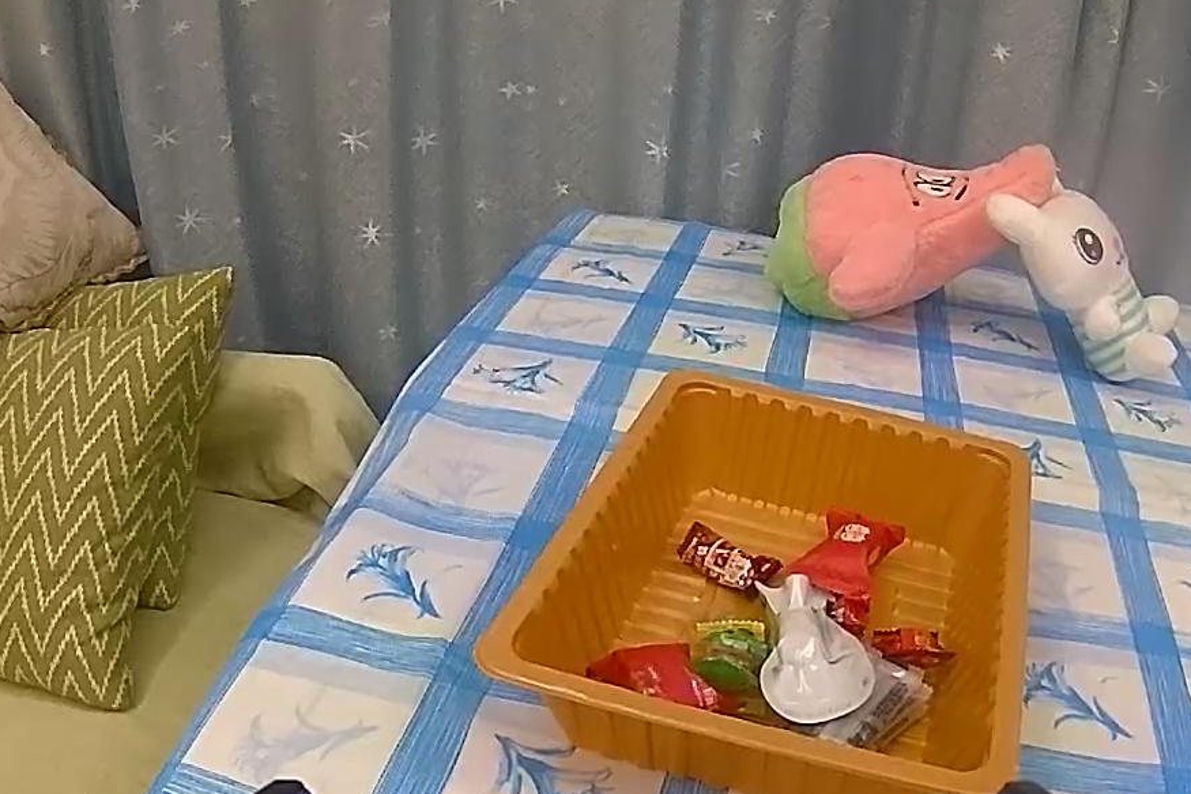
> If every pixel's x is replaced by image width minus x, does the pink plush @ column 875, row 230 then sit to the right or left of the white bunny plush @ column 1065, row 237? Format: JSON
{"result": "right"}
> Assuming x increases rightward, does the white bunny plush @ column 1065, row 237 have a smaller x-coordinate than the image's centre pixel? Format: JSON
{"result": "no"}
